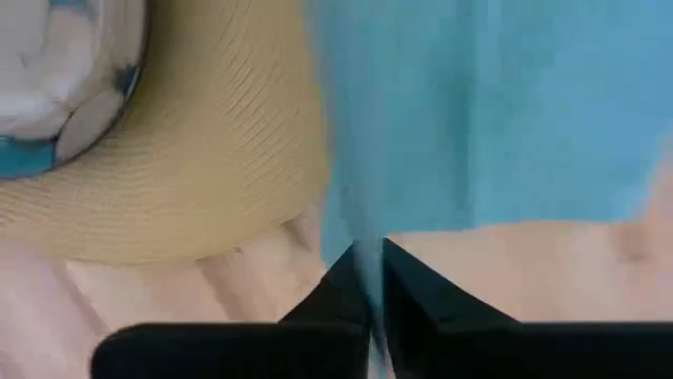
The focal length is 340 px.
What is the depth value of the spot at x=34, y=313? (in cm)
about 25 cm

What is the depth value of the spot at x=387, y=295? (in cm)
about 9 cm

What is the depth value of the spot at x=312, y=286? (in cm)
about 24 cm

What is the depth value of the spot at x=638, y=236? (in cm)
about 22 cm

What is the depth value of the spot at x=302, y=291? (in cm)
about 24 cm

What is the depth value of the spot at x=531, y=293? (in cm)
about 24 cm

